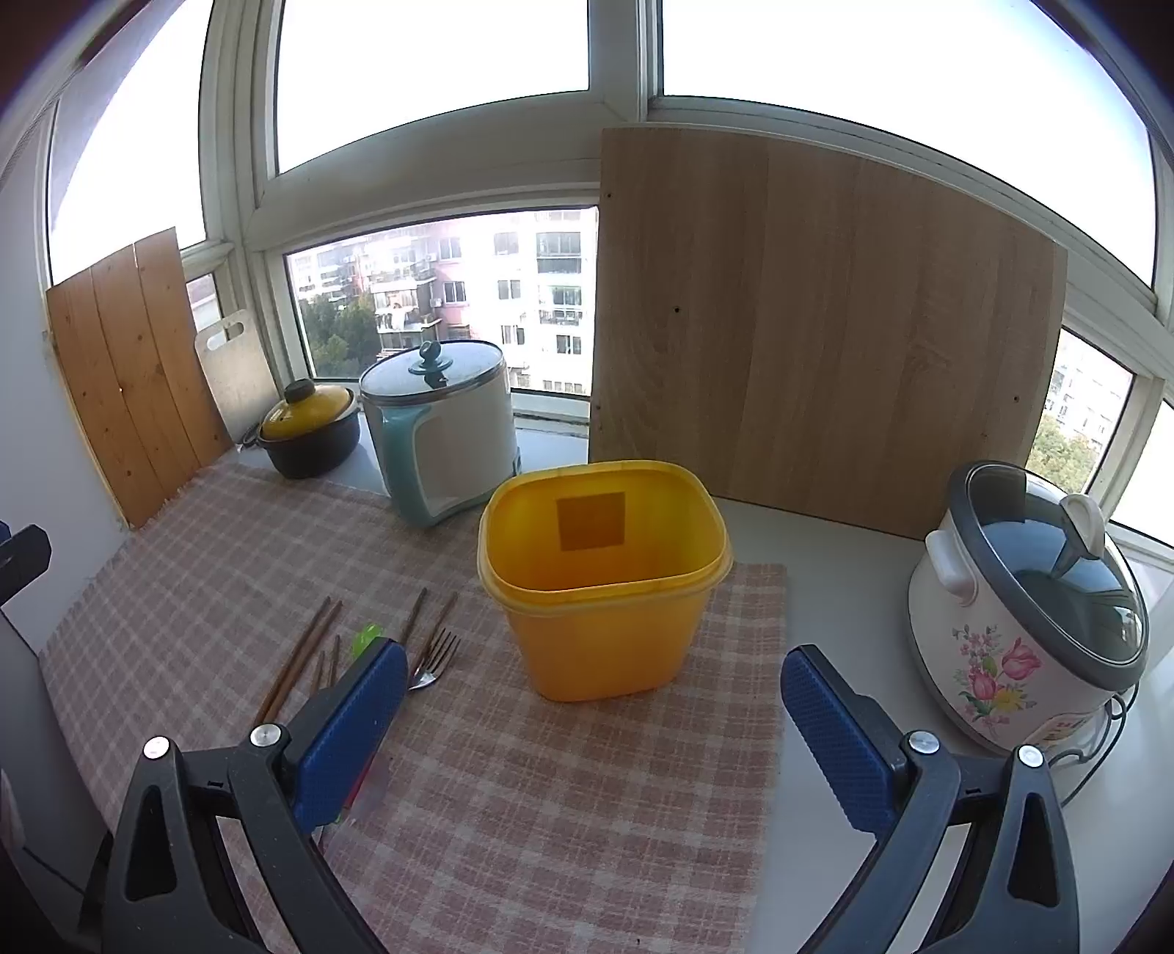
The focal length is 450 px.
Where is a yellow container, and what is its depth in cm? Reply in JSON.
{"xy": [601, 564], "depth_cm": 36.2}
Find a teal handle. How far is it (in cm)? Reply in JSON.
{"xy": [401, 475], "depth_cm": 39.9}
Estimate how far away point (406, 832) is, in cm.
23.2
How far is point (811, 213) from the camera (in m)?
0.33
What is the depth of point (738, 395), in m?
0.46
